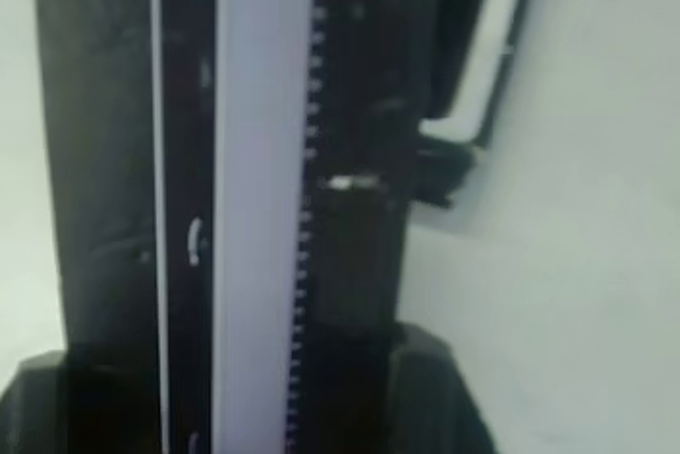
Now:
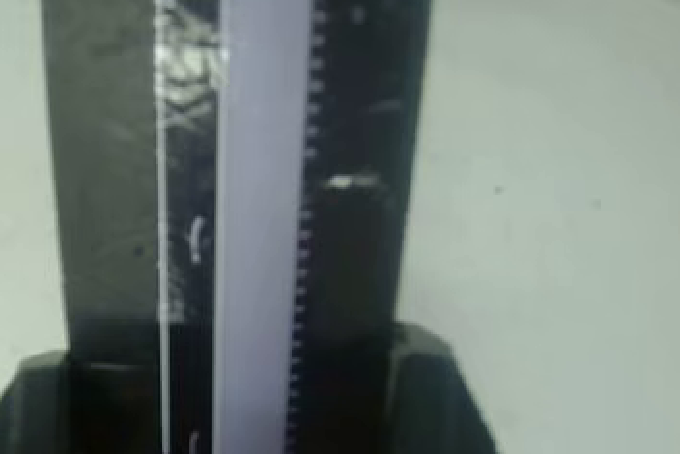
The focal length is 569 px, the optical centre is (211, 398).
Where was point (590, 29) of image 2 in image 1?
out of view
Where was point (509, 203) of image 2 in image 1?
out of view
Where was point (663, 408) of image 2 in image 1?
out of view
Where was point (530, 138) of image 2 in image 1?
out of view
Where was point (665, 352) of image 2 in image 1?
out of view
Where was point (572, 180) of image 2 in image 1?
out of view
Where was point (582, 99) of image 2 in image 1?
out of view
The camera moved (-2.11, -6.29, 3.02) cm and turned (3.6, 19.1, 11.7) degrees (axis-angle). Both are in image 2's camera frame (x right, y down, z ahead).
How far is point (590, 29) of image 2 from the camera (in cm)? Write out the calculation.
In image 1: out of view, so can't triangulate
Depth ≈ 20.5 cm
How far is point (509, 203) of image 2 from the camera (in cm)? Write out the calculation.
In image 1: out of view, so can't triangulate
Depth ≈ 17.1 cm
